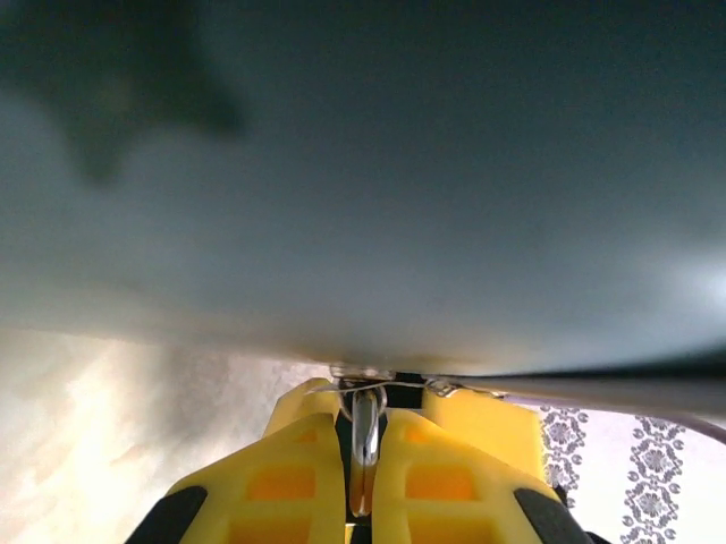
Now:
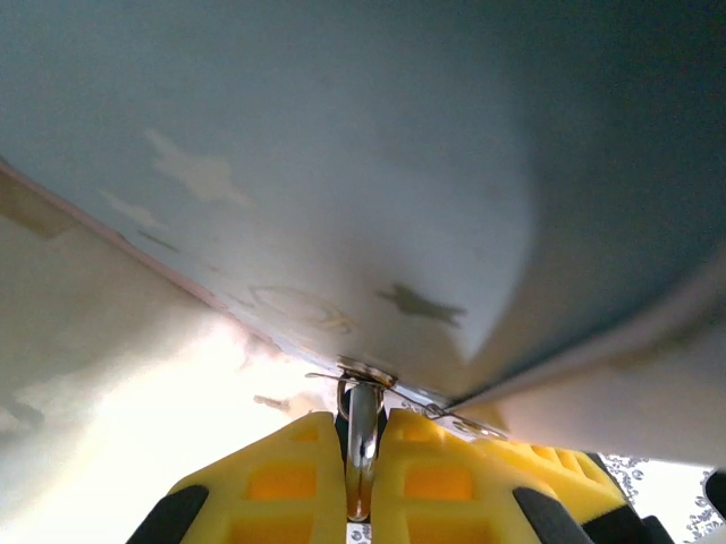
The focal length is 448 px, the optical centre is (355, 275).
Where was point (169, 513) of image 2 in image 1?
on the gripper
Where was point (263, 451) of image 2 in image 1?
on the gripper
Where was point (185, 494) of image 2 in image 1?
on the gripper
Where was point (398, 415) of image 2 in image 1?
on the gripper
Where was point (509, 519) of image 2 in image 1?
on the gripper
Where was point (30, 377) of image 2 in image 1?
out of view
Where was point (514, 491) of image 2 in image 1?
on the gripper
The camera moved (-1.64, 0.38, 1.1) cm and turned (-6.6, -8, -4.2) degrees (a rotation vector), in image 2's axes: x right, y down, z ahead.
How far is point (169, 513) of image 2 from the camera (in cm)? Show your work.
Same point in image 1: it moves with the camera, so can't triangulate
Depth by eye ≈ 5.7 cm
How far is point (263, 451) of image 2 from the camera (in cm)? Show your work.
Same point in image 1: it moves with the camera, so can't triangulate
Depth by eye ≈ 7.4 cm
